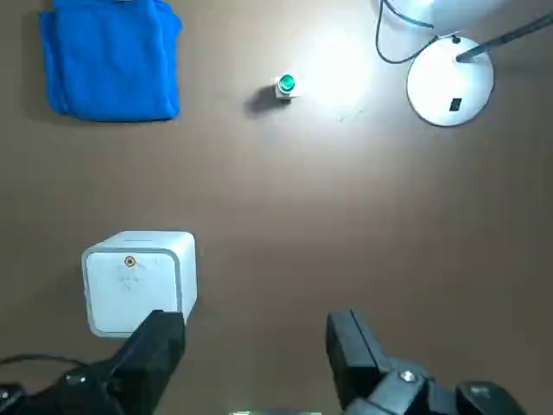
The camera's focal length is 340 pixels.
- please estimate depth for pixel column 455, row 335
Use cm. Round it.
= 65
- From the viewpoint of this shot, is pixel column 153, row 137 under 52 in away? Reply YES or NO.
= YES
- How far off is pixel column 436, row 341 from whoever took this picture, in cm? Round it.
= 65
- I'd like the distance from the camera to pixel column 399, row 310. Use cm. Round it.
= 64
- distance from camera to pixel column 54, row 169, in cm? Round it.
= 59
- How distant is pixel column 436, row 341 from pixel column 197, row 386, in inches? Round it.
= 19
